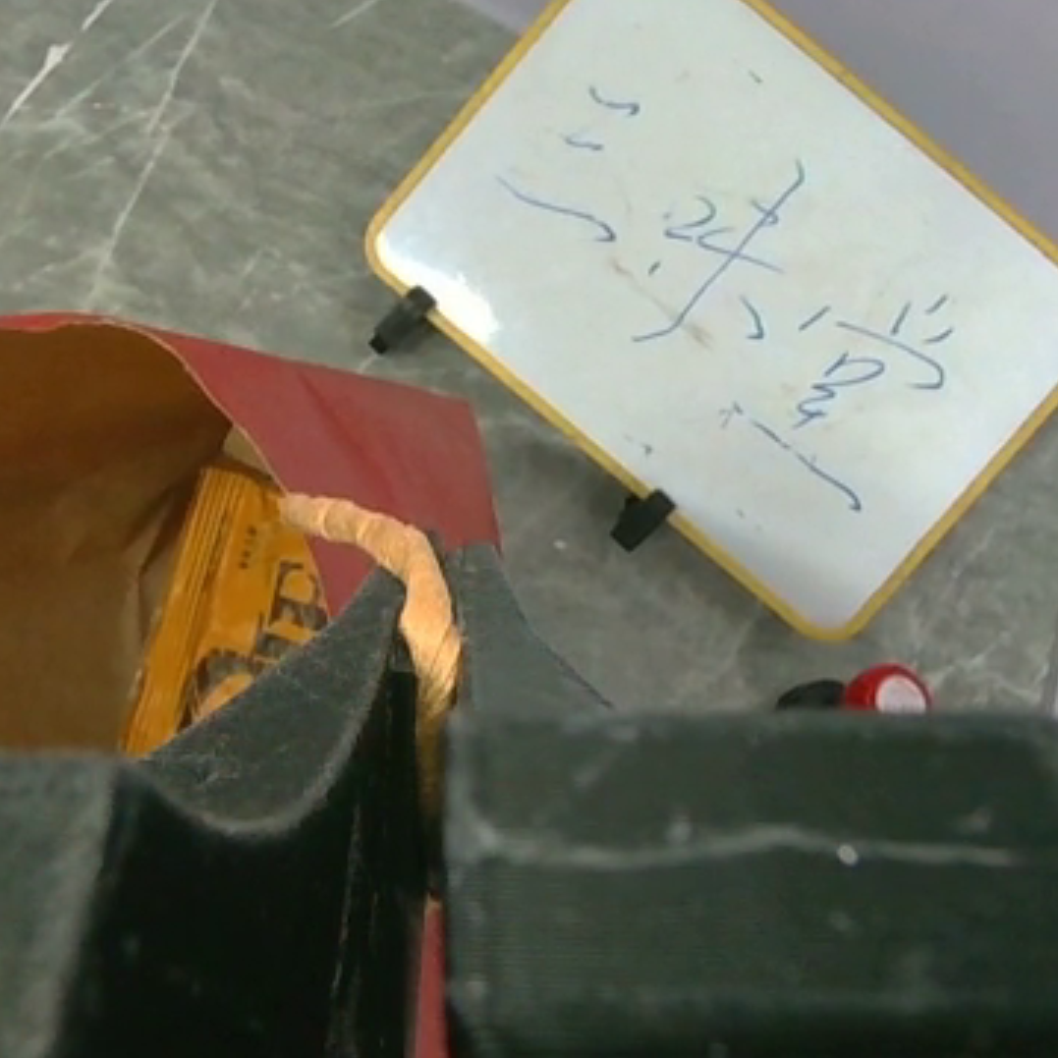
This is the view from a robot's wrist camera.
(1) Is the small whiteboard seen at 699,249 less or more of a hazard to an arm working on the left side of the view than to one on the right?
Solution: less
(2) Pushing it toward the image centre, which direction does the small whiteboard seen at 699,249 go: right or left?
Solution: left
